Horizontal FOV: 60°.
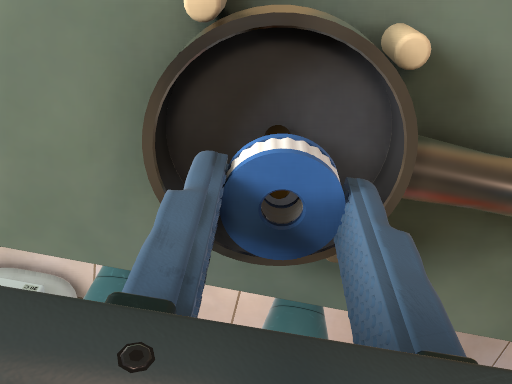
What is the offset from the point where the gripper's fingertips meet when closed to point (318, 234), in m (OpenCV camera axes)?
(0.012, 0.015, -0.007)

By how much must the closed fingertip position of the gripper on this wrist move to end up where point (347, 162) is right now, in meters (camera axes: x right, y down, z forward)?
(0.033, -0.013, 0.050)

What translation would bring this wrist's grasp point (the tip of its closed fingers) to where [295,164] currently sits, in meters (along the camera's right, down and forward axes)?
(0.003, -0.008, -0.019)

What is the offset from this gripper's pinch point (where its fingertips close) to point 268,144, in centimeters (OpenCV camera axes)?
(-0.5, -1.4, -1.4)

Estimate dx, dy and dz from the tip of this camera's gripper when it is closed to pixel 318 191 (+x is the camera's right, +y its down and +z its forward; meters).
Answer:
(0.011, 0.000, -0.015)

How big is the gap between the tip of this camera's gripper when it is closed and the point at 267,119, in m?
0.052

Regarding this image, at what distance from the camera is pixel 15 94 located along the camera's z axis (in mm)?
204

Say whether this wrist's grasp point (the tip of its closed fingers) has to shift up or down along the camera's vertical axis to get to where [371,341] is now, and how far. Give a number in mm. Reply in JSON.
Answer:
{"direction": "down", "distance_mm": 34}

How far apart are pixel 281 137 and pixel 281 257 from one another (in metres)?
0.041

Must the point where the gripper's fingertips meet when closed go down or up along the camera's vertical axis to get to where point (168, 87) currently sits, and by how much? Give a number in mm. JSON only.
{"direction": "up", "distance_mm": 39}

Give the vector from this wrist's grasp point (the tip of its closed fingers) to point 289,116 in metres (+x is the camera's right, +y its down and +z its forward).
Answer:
(0.006, -0.032, 0.040)

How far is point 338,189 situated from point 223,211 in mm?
37

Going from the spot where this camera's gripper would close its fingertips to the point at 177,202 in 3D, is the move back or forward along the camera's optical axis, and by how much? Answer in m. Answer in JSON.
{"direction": "back", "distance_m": 0.039}

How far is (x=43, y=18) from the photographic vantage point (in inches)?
7.39

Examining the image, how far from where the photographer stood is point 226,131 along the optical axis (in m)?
0.197

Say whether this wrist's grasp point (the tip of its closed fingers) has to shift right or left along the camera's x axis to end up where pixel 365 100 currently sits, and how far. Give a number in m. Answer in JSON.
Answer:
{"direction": "right", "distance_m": 0.038}

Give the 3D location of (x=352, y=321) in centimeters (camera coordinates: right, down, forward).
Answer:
(2.5, 3.4, 11.5)

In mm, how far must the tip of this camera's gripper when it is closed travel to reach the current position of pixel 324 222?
19

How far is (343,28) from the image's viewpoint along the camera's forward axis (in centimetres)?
15.3

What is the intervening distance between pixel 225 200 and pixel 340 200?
0.036 m
